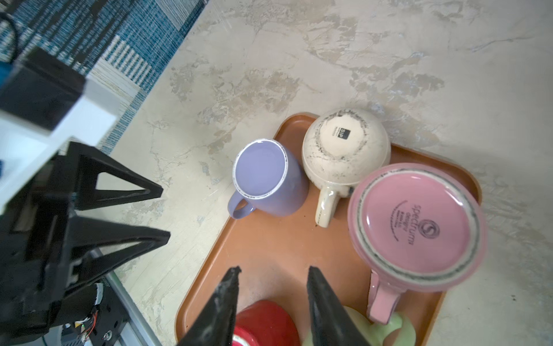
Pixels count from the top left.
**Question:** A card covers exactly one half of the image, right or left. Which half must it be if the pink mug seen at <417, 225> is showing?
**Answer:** Left

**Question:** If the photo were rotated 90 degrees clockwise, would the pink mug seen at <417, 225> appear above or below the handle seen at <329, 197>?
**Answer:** Below

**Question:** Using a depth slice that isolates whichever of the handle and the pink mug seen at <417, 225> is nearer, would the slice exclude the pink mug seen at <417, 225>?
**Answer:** No

